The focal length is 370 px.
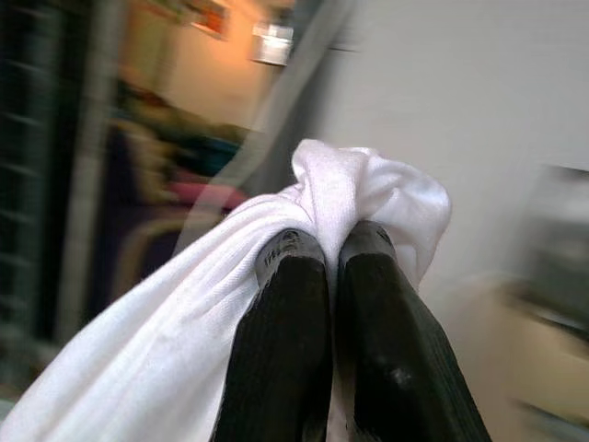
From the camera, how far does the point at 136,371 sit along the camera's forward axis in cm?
8.6

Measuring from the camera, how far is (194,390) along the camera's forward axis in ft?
0.274

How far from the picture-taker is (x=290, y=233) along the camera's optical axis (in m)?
0.088

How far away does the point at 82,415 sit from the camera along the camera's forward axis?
8.5 centimetres

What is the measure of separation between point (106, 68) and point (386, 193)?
0.981 m

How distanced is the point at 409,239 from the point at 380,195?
0.72 inches

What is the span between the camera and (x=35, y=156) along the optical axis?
101.9cm

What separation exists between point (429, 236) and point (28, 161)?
3.947ft

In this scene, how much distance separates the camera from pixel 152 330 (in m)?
0.091

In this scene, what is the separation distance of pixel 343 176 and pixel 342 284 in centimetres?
3.1

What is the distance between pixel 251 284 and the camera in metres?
0.094

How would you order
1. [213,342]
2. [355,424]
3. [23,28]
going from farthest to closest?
[23,28], [213,342], [355,424]

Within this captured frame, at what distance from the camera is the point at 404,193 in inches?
4.10

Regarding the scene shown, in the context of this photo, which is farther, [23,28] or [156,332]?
[23,28]

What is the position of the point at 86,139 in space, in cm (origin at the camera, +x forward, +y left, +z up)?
(102.4, 56.7, 20.9)

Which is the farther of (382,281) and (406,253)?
(406,253)

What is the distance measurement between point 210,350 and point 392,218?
0.189 ft

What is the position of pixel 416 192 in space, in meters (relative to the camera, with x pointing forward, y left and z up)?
(0.108, -0.036, 0.007)

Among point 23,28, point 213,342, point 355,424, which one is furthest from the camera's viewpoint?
point 23,28

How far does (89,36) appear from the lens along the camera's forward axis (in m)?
0.853

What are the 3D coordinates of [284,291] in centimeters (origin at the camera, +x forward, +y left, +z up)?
(6.4, 0.1, -1.3)

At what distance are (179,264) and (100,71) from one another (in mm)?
967

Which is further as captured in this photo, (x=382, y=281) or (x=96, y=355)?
(x=96, y=355)
